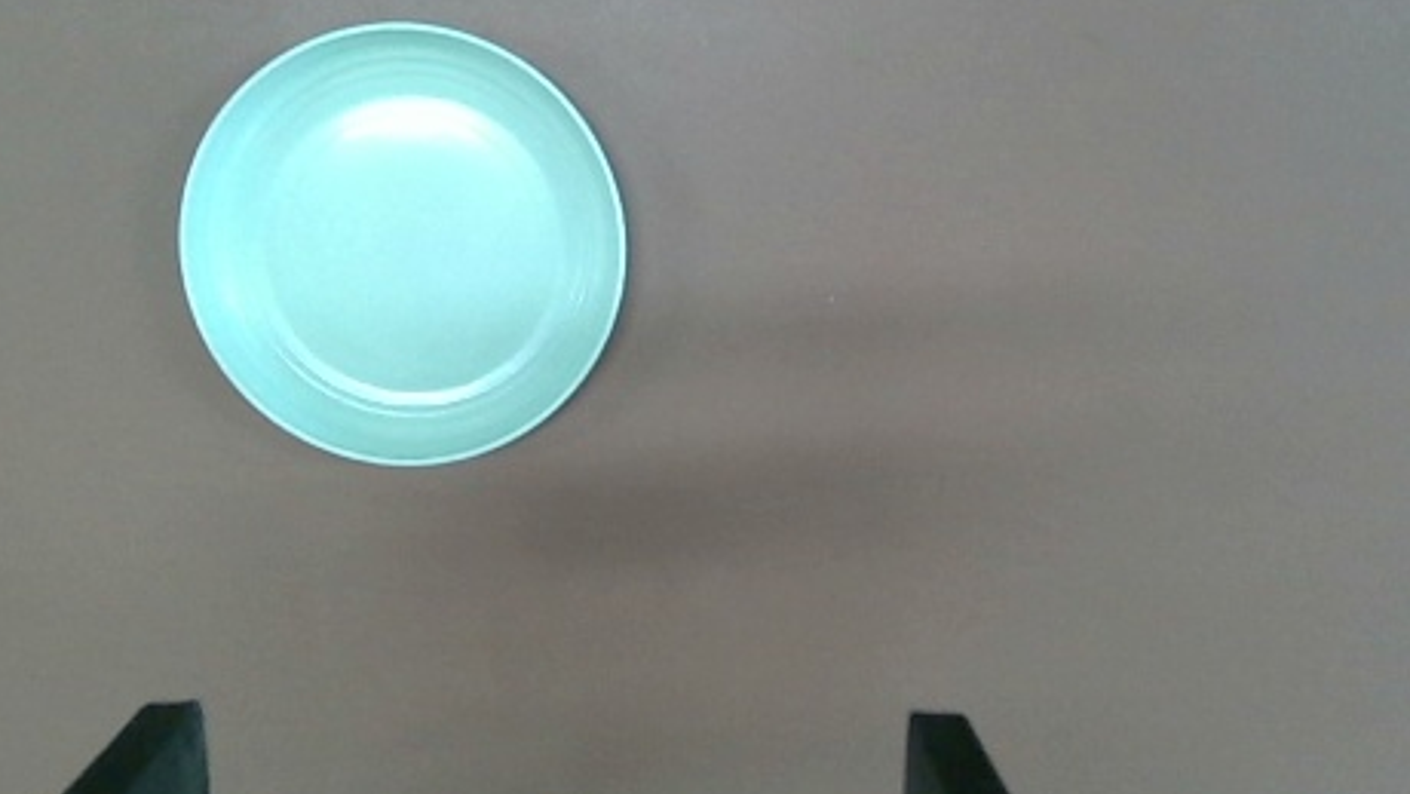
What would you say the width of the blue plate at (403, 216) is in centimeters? 19.6 cm
